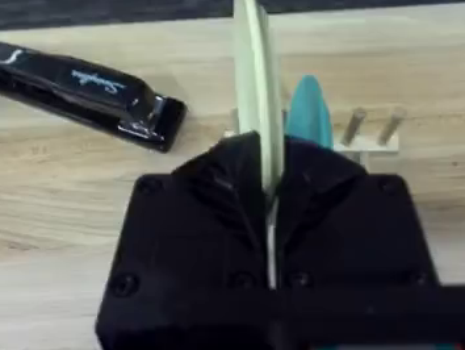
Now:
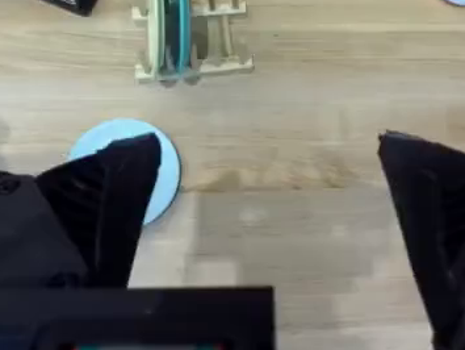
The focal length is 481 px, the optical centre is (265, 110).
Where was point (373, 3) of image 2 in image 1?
out of view
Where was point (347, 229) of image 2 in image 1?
out of view
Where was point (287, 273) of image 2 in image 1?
out of view
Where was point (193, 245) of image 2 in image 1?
out of view
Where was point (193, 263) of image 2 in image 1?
out of view
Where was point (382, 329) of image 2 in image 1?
out of view
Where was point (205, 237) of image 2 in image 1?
out of view
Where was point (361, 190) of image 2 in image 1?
out of view
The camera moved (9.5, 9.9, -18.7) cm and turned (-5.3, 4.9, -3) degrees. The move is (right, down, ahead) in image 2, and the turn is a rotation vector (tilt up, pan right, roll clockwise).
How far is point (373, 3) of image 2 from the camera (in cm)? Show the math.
Match in image 1: out of view, so can't triangulate
Estimated depth ≈ 57.8 cm
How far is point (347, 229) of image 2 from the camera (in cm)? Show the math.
Match in image 1: out of view, so can't triangulate
Estimated depth ≈ 50.0 cm
